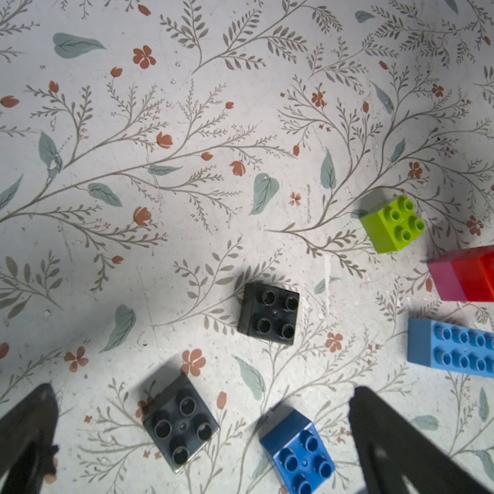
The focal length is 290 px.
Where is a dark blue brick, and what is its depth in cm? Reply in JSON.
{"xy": [297, 452], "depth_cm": 17.0}
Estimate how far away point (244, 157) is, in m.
0.21
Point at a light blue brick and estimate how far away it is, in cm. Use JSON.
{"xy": [454, 345], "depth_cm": 21.1}
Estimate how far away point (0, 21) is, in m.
0.18
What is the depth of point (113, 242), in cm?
18.0
